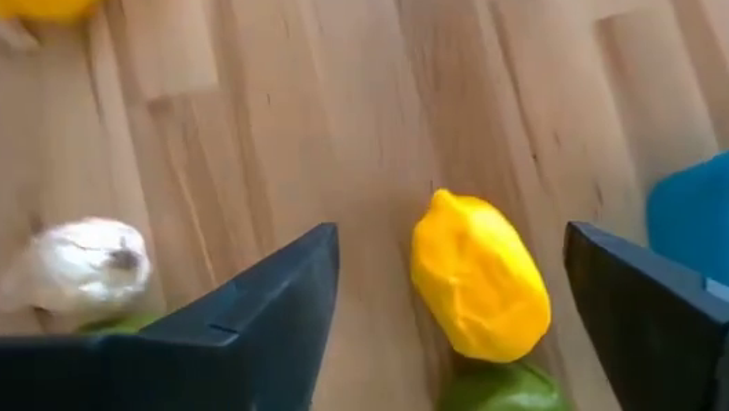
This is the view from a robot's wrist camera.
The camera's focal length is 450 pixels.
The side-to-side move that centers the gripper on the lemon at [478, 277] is one centimetre right.
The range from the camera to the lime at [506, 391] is seventeen centimetres.
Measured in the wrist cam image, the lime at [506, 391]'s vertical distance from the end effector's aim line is eight centimetres down.
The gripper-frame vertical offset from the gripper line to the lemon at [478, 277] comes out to four centimetres down.
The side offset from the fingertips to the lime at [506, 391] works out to two centimetres right.
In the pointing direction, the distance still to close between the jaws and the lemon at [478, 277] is four centimetres.
